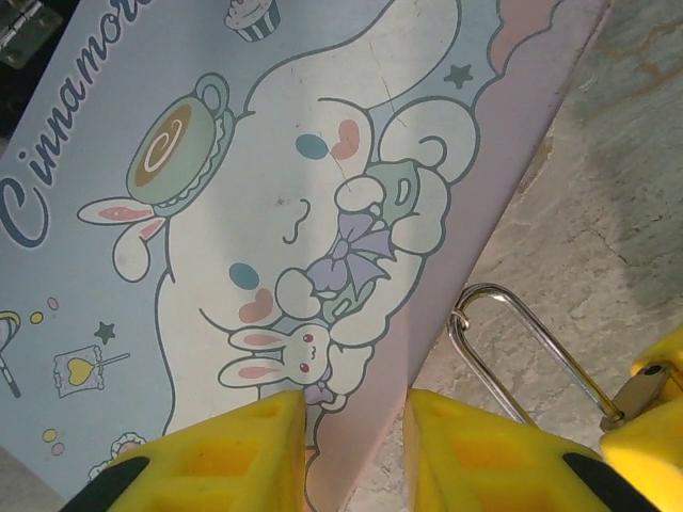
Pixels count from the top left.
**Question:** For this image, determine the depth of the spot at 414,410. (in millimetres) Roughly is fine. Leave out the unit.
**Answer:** 79

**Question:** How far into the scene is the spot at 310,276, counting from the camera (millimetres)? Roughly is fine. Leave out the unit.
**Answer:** 96

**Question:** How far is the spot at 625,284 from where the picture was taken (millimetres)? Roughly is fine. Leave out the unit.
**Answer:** 148

